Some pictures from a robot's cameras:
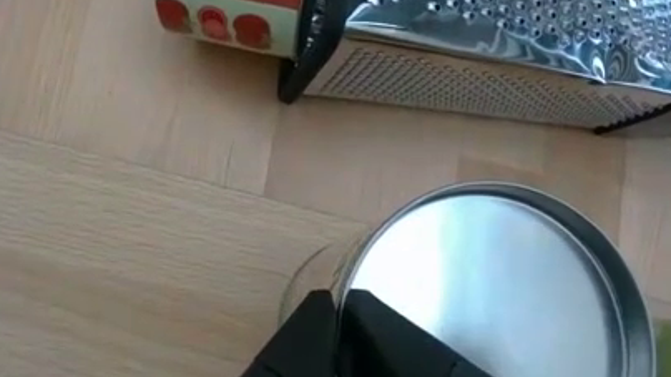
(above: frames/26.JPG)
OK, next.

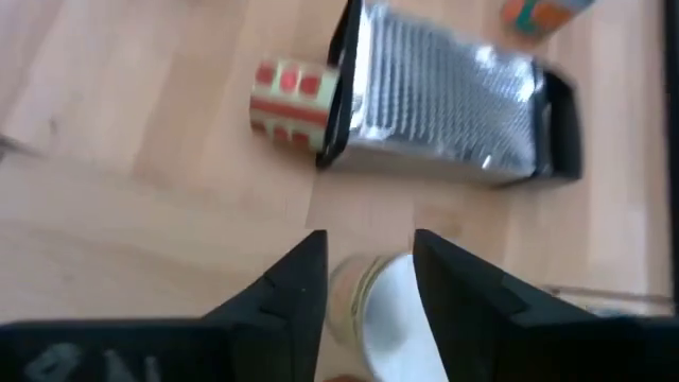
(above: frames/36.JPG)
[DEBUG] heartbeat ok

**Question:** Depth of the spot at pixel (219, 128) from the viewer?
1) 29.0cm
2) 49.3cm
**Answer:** 1)

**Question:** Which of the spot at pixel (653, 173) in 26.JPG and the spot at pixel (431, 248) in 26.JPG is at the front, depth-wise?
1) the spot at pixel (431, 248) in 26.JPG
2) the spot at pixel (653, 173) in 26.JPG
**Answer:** 1)

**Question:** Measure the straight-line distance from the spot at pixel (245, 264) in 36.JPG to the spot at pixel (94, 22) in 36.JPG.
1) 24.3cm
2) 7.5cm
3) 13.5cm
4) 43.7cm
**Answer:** 1)

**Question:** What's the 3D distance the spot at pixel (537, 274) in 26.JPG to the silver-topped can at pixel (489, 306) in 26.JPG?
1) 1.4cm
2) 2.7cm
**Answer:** 1)

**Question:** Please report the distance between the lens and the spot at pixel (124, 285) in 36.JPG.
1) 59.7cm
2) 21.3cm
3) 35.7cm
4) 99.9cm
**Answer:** 2)

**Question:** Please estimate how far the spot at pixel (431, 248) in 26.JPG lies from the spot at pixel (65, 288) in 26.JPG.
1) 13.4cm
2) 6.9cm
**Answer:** 1)

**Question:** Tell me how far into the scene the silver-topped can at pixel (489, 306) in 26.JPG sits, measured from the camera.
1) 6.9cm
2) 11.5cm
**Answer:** 2)

